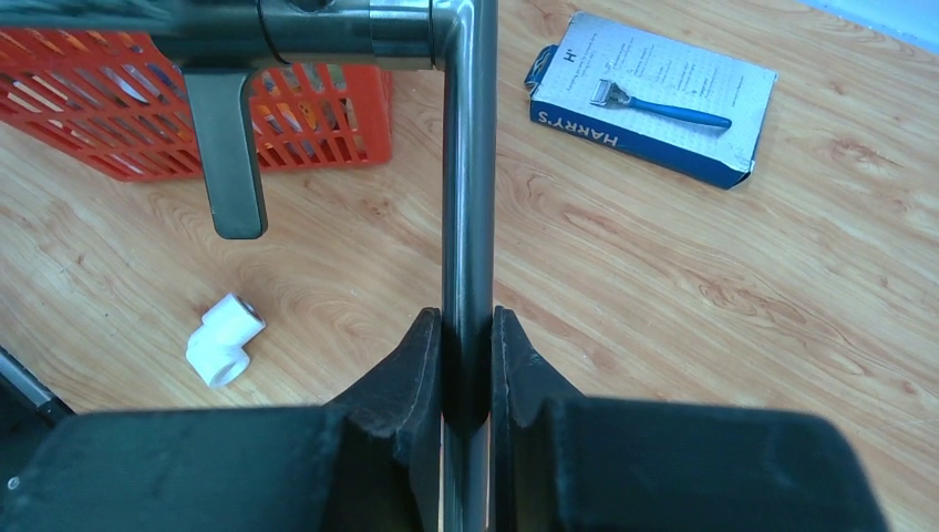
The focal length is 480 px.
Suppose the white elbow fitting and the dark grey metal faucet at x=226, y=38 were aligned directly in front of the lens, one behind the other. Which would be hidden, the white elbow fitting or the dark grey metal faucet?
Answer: the white elbow fitting
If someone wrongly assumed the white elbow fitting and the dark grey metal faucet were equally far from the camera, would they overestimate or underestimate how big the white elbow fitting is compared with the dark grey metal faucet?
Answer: underestimate
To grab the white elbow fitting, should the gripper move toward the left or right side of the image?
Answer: left
